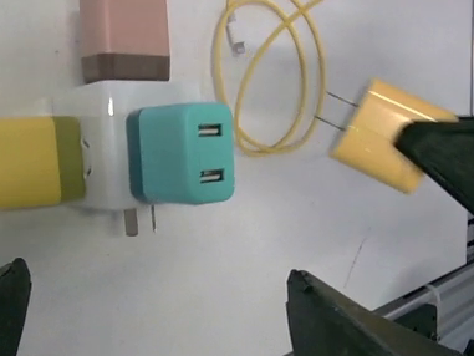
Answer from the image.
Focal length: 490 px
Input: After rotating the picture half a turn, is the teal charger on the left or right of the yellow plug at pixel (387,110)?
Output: right
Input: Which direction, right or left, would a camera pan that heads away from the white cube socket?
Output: right
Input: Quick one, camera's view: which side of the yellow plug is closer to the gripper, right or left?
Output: left
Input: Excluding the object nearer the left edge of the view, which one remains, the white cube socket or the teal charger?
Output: the teal charger
